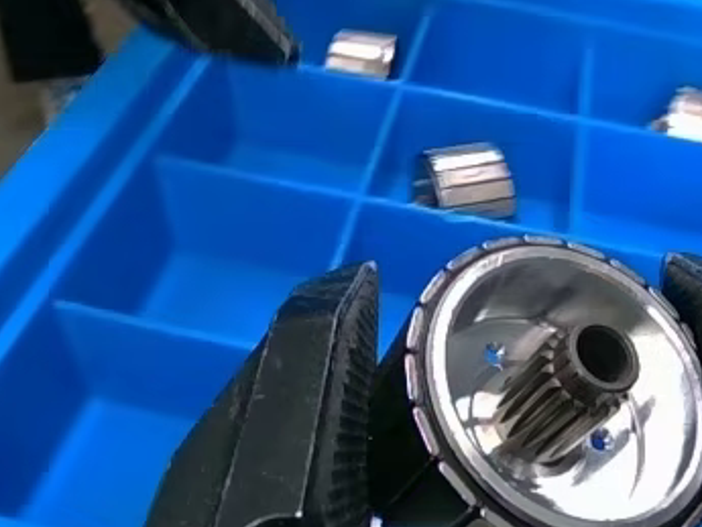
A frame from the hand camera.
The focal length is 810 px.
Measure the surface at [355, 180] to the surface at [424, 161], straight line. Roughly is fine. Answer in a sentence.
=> The real-world distance between the surface at [355, 180] and the surface at [424, 161] is approximately 3 cm.
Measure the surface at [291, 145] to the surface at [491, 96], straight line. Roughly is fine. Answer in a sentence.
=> The real-world distance between the surface at [291, 145] and the surface at [491, 96] is approximately 7 cm.
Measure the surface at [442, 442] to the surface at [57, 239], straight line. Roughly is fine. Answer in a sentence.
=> The real-world distance between the surface at [442, 442] and the surface at [57, 239] is approximately 12 cm.
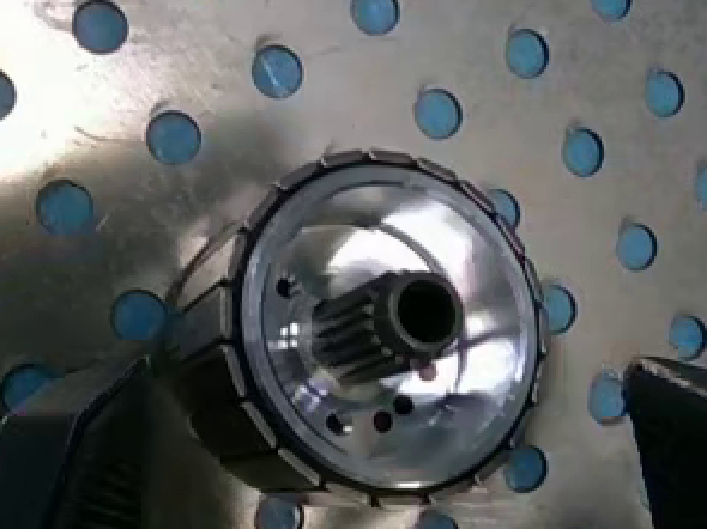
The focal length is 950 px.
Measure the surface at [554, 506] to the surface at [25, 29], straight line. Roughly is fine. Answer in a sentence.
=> The real-world distance between the surface at [554, 506] and the surface at [25, 29] is approximately 9 cm.
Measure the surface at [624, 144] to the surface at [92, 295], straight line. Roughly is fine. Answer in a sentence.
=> The real-world distance between the surface at [624, 144] and the surface at [92, 295] is approximately 8 cm.
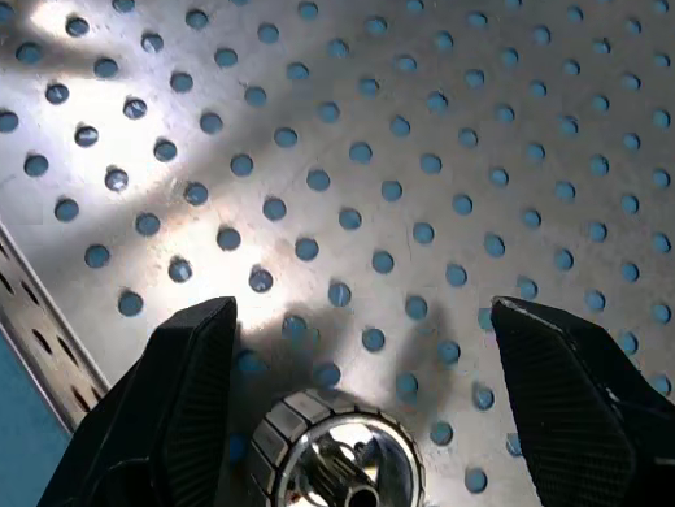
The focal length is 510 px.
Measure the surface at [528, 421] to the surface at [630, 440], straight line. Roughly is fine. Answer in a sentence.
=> The real-world distance between the surface at [528, 421] and the surface at [630, 440] is approximately 3 cm.
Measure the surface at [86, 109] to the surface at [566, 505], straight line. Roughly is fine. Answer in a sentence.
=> The real-world distance between the surface at [86, 109] and the surface at [566, 505] is approximately 14 cm.
